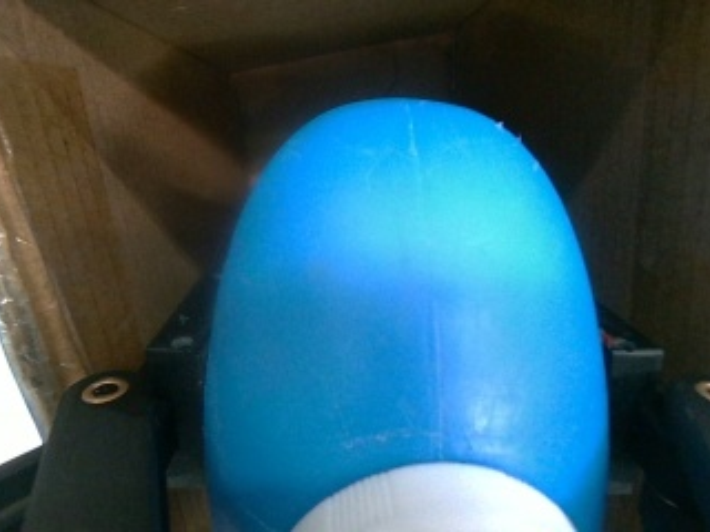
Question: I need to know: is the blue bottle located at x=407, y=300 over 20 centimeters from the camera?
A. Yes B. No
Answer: B

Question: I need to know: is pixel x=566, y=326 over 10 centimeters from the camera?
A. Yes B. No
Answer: B

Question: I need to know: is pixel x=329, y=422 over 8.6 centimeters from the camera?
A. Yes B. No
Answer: B

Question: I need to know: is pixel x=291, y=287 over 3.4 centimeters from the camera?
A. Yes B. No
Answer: A

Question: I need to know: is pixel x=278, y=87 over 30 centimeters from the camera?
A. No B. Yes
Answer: A

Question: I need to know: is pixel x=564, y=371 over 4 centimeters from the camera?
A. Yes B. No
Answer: A

